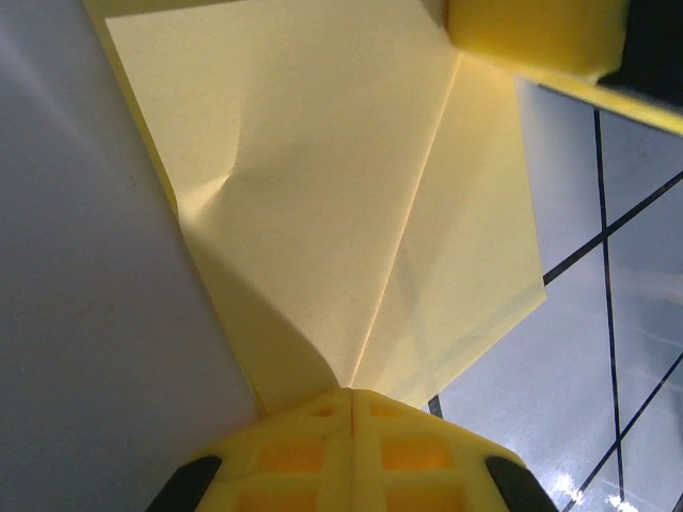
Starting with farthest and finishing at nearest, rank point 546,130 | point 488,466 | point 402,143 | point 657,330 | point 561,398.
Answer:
point 657,330 → point 561,398 → point 546,130 → point 402,143 → point 488,466

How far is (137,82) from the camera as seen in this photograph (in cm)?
6.4

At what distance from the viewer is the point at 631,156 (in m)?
0.17

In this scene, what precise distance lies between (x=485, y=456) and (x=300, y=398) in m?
0.04

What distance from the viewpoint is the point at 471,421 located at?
0.407ft

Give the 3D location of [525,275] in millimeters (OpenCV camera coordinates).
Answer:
(58, 5, 131)

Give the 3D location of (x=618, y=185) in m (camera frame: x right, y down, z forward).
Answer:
(0.108, -0.028, 0.161)

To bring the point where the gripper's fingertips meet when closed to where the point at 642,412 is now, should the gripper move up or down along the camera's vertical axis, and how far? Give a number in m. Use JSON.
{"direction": "down", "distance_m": 0.041}

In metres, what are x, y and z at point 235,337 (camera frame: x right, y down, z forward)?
(-0.019, 0.015, 0.078)

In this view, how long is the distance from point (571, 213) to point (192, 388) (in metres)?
0.13

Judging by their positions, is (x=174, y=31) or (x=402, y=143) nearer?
(x=174, y=31)

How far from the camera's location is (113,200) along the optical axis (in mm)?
64

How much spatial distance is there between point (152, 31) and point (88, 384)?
56 mm

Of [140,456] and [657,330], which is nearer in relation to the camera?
[140,456]

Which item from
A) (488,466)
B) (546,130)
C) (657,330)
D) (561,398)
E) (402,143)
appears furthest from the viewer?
(657,330)

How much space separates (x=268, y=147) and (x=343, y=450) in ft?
0.18

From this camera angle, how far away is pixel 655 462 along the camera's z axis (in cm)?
22.3

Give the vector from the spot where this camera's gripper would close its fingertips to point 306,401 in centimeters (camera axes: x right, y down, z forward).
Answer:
(-0.8, -0.5, -0.9)

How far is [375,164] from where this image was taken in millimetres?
93

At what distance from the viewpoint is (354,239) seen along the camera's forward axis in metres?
0.09

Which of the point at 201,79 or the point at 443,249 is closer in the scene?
the point at 201,79

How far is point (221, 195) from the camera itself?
7.4cm

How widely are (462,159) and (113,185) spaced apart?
81 mm

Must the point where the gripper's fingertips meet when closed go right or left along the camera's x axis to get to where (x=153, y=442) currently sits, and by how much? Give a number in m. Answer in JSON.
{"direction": "left", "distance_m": 0.034}

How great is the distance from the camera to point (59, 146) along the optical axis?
6.0 cm

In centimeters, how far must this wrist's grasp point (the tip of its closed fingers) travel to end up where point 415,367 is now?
2.4

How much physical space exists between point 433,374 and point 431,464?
0.133 feet
